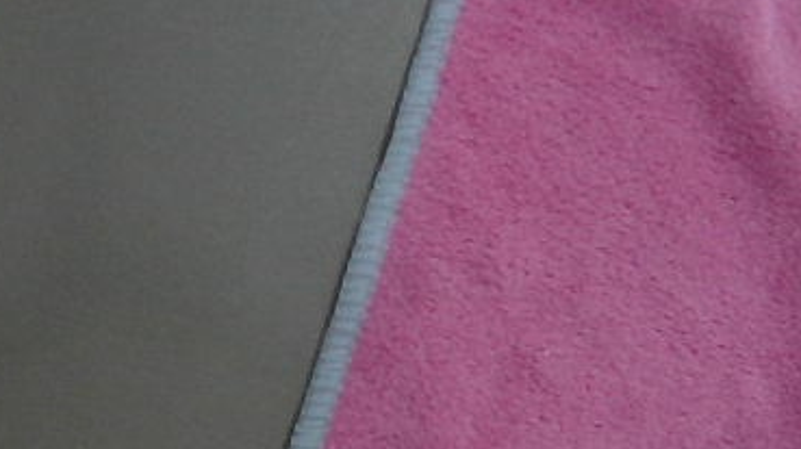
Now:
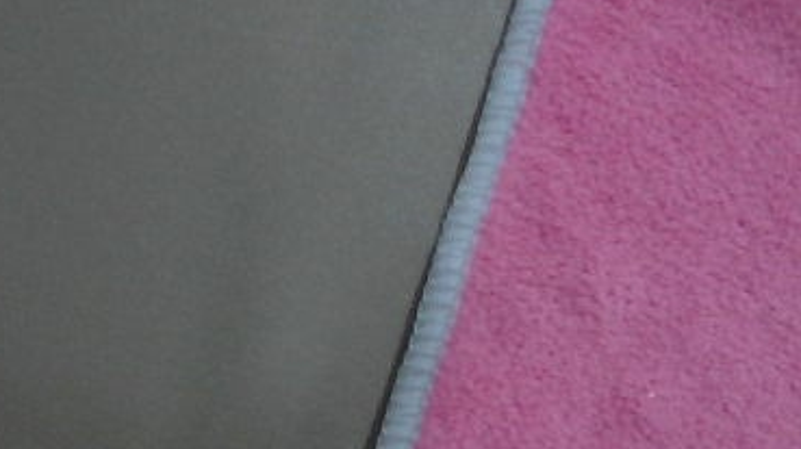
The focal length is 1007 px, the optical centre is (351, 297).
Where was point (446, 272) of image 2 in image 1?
[367, 247]
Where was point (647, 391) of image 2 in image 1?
[543, 349]
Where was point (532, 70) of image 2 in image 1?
[443, 72]
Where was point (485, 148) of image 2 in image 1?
[402, 138]
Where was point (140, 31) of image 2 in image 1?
[99, 35]
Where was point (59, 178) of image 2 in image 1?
[31, 162]
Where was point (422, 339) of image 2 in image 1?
[346, 304]
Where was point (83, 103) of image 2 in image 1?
[51, 97]
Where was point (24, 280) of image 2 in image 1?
[1, 250]
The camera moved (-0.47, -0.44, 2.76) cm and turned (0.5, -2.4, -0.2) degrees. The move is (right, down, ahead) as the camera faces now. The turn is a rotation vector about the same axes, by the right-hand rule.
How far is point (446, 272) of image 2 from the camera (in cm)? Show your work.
Same point in image 1: (367, 247)
Lens distortion: small
Corrected for the turn = (367, 247) rotated by (-0.5, 2.4, 0.2) degrees = (409, 256)
Disparity in x = 409 − 446 = -37 px
Pixels from centre = 409 − 351 = 58 px
Depth = (focal length × move right − pixels from centre × move ahead) / disparity = (1007 × (-0.47) − 58 × 2.76) / (-37) = (-473.29 − 160.08) / (-37) = -633.37 / (-37) = 17.1 cm
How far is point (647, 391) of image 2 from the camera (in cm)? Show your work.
Same point in image 1: (543, 349)
Lens distortion: small
Corrected for the turn = (543, 349) rotated by (-0.5, 2.4, 0.2) degrees = (587, 359)
Disparity in x = 587 − 647 = -60 px
Pixels from centre = 587 − 351 = 236 px
Depth = (focal length × move right − pixels from centre × move ahead) / disparity = (1007 × (-0.47) − 236 × 2.76) / (-60) = (-473.29 − 651.36) / (-60) = -1124.65 / (-60) = 18.7 cm
